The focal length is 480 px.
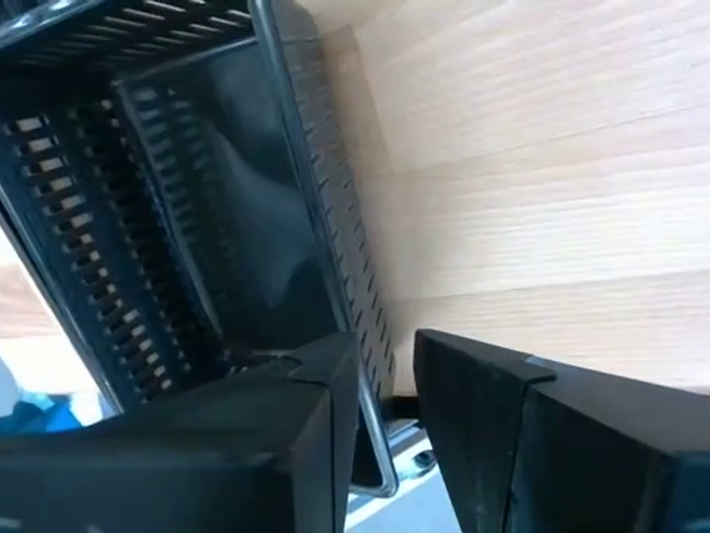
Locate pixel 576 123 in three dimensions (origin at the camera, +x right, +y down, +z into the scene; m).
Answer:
(0.063, -0.041, 0.140)

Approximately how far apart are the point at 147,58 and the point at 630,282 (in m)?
0.187

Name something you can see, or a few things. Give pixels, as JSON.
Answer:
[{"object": "dark mesh basket", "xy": [154, 222]}]

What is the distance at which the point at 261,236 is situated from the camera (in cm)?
20.7

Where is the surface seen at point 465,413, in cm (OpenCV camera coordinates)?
(1.8, 2.5, 8.1)

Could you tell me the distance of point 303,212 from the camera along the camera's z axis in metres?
0.193

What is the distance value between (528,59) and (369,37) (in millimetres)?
49

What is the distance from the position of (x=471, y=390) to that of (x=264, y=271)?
0.495 feet

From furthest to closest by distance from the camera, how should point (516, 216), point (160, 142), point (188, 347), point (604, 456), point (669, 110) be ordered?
point (188, 347) → point (160, 142) → point (516, 216) → point (669, 110) → point (604, 456)

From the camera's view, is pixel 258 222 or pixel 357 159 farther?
pixel 258 222

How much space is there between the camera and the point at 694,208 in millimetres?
138

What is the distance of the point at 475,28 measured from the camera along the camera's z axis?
0.458 feet

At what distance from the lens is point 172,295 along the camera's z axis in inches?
8.86

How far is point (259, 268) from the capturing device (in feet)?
0.706

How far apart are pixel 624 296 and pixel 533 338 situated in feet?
0.111

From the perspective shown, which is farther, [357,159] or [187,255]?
[187,255]

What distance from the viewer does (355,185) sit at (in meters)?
0.177

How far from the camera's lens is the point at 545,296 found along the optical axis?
168mm
